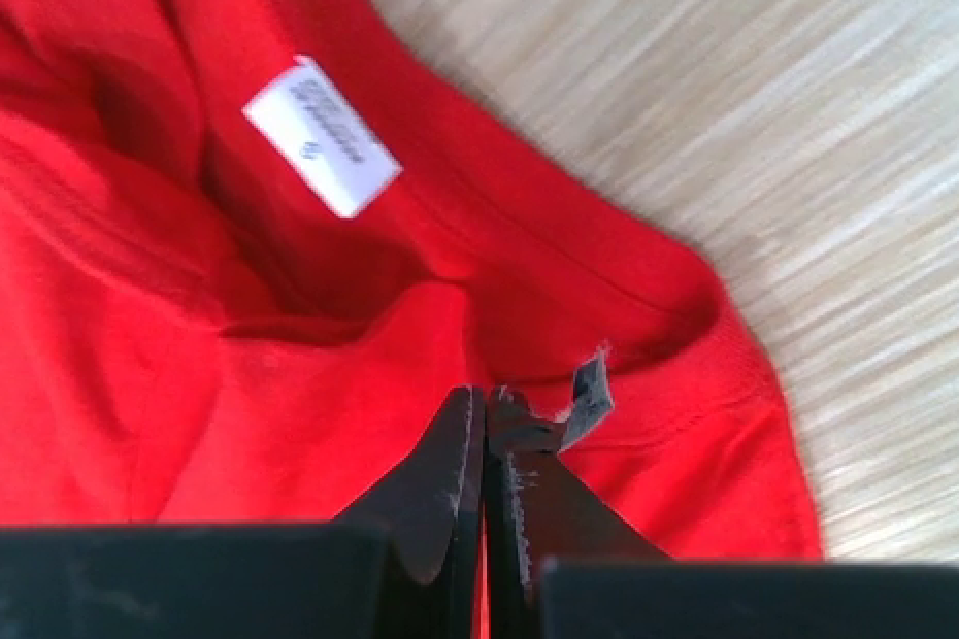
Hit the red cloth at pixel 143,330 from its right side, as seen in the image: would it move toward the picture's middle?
No
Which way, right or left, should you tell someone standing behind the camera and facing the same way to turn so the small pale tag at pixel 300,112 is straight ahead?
Left
